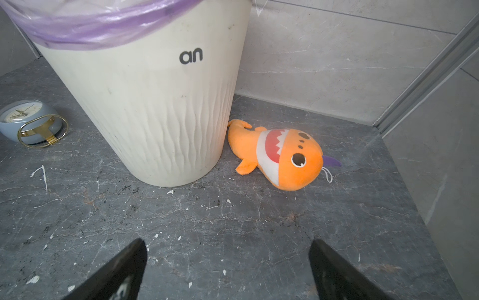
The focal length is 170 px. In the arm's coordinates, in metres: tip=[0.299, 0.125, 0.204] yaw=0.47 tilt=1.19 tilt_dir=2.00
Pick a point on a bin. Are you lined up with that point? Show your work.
Bin: pixel (155, 103)
Spot straight below the gripper: (212, 284)
Error right in the picture ~ -0.073 m
Error up in the picture ~ 0.125 m
Picture right, in the arm's axes = (cos(yaw), sin(yaw)) = (cos(0.47), sin(0.47)) = (0.892, 0.453)
Picture up, in the arm's axes = (-sin(yaw), cos(yaw)) = (-0.453, 0.892)
Move = error right * picture right + error up * picture up = -0.073 * (0.892, 0.453) + 0.125 * (-0.453, 0.892) = (-0.122, 0.078) m
Target = tip + move = (0.299, 0.125) + (-0.122, 0.078) = (0.177, 0.203) m
Distance to move = sqrt((-0.122)**2 + 0.078**2) = 0.145 m
Lined up (within 0.02 m)? 0.145 >= 0.02, so no
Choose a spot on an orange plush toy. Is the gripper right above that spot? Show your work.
Orange plush toy: pixel (282, 155)
Spot straight below the gripper: (212, 284)
Error right in the picture ~ 0.107 m
Error up in the picture ~ 0.158 m
Picture right, in the arm's axes = (cos(yaw), sin(yaw)) = (cos(0.47), sin(0.47)) = (0.892, 0.453)
Picture up, in the arm's axes = (-sin(yaw), cos(yaw)) = (-0.453, 0.892)
Move = error right * picture right + error up * picture up = 0.107 * (0.892, 0.453) + 0.158 * (-0.453, 0.892) = (0.024, 0.189) m
Target = tip + move = (0.299, 0.125) + (0.024, 0.189) = (0.323, 0.314) m
Distance to move = sqrt(0.024**2 + 0.189**2) = 0.191 m
Lined up (within 0.02 m)? 0.191 >= 0.02, so no
